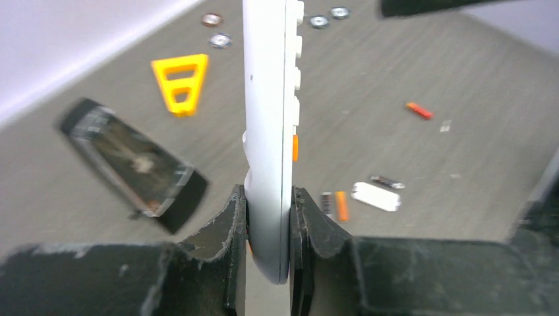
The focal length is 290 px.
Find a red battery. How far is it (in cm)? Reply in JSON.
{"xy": [424, 113], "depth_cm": 46.8}
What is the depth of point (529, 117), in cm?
47.1
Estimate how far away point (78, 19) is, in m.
0.498
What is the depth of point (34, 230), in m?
0.399
